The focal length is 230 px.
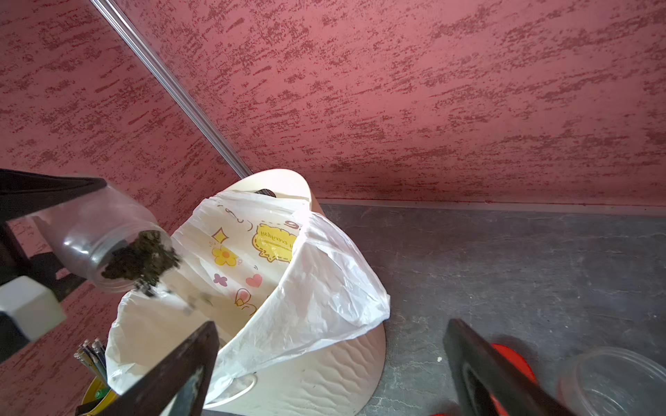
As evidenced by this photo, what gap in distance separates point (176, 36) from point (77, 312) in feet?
2.201

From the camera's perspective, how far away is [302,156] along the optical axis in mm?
677

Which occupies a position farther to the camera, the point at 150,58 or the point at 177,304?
the point at 150,58

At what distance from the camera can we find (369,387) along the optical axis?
0.341 meters

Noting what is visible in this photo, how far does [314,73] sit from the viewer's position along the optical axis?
462mm

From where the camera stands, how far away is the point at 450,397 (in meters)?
0.319

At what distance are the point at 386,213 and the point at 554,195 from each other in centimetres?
31.6

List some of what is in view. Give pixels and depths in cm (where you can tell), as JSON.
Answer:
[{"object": "empty lidless jar", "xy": [613, 381]}, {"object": "printed white bag", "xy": [305, 288], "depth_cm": 18.8}]

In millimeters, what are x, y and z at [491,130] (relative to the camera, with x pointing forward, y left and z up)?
(389, -272, 114)

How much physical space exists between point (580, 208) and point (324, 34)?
0.516 m

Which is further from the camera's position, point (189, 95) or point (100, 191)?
point (189, 95)

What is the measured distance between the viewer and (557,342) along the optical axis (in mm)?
305

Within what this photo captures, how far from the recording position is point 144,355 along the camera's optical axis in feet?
0.810

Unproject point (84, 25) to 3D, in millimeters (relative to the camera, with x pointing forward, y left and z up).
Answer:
(558, 587, 397)

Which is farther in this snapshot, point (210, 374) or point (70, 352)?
point (70, 352)

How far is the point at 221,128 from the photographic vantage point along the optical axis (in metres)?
0.771

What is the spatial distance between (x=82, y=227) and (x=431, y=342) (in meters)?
0.451

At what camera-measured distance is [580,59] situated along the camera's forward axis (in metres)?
0.287
